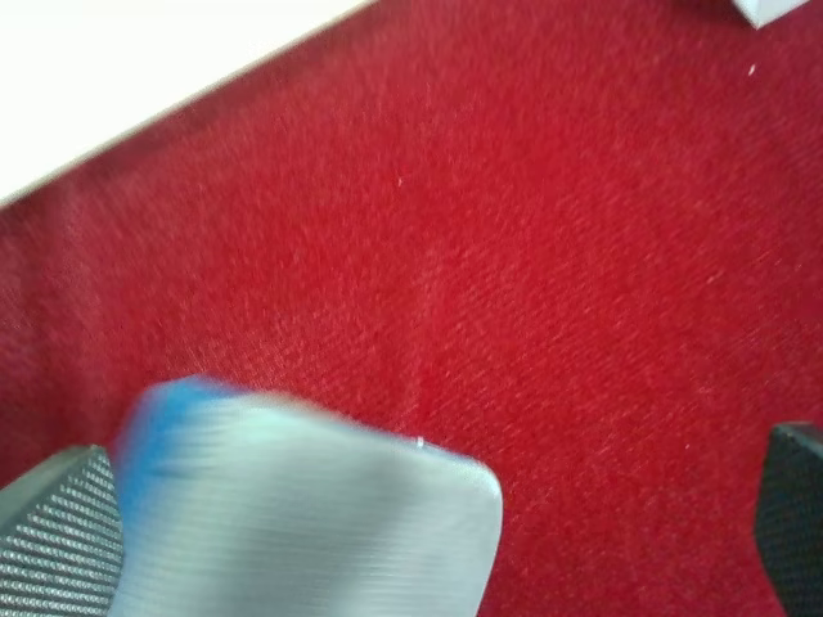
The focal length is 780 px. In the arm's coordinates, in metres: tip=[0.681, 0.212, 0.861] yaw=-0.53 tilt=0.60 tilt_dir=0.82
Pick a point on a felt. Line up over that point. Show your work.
Felt: pixel (512, 232)
Going straight down, the gripper lands at: (377, 472)
Offset right in the image ≈ 0.045 m
Offset up in the image ≈ 0.072 m
Image right, in the arm's axes = (cos(yaw), sin(yaw)) = (cos(-0.53), sin(-0.53)) = (0.863, -0.506)
Image up, in the arm's axes = (-sin(yaw), cos(yaw)) = (0.506, 0.863)
Move = offset right × image right + offset up × image up = 0.045 × (0.863, -0.506) + 0.072 × (0.506, 0.863) = (0.075, 0.039) m
New position = tip + move = (0.681, 0.212) + (0.075, 0.039) = (0.756, 0.251) m
Length of the move = √(0.075² + 0.039²) = 0.085 m
Lined up before moving (within 0.02 m)? 0.085 ≥ 0.02, so no
